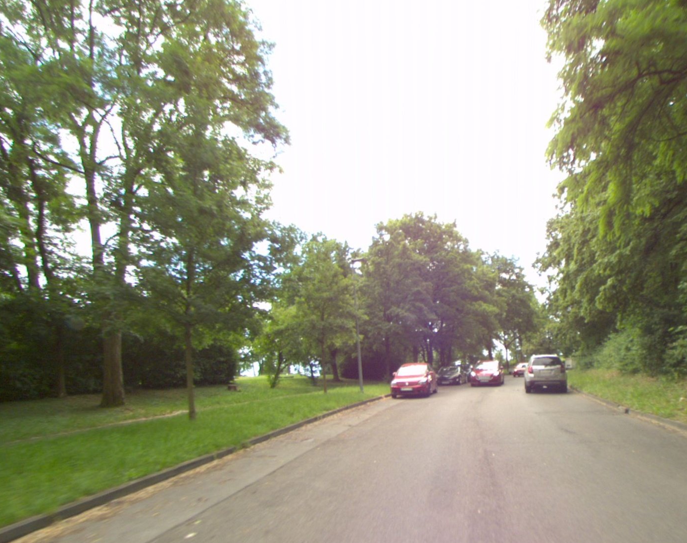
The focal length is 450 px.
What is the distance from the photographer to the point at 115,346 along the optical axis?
59.9ft

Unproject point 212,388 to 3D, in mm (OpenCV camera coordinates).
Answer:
(-7083, 6651, 26457)

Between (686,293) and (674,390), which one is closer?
(674,390)

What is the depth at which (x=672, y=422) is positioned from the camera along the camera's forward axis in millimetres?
8073

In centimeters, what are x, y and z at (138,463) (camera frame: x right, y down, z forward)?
(-302, 293, 714)

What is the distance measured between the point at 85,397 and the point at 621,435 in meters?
19.7

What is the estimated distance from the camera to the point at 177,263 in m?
11.5

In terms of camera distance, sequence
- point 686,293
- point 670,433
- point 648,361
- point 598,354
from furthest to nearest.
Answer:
point 598,354 → point 648,361 → point 686,293 → point 670,433

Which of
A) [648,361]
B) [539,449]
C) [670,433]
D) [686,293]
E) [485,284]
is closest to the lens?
[539,449]

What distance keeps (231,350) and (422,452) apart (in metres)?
22.8

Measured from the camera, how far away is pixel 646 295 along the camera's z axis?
545 inches

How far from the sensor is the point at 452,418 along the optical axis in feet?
38.8

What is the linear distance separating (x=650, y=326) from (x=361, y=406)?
10904 millimetres

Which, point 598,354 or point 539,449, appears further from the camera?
point 598,354

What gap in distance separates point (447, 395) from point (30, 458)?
15736mm

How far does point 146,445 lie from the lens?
27.1 feet

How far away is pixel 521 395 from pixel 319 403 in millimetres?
9136

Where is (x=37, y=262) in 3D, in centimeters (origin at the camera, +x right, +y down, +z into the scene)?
(-1096, -3, 1980)

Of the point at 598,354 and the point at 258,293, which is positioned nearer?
the point at 258,293

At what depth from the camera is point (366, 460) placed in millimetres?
7441

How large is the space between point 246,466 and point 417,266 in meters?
22.0

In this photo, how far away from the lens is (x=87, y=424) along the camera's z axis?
1512 centimetres

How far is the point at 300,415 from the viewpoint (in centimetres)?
1276
